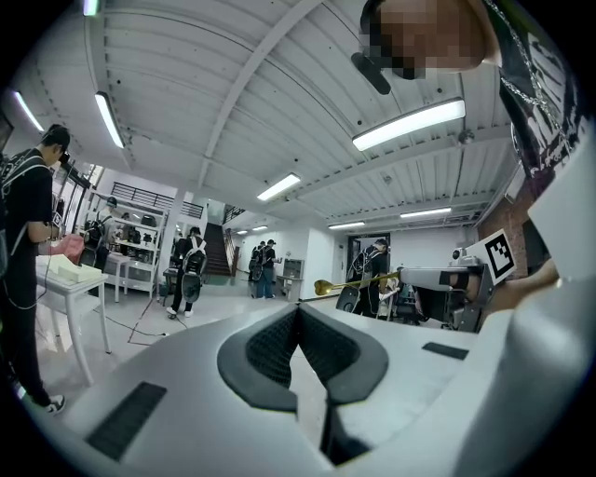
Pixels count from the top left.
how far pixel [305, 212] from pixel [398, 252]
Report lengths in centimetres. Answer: 369.3
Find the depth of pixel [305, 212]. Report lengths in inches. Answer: 181.6
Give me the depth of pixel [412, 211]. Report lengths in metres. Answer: 2.906
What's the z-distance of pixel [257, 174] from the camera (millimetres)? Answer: 2783
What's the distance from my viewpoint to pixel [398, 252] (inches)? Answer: 176.4
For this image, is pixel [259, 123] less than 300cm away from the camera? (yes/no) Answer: yes
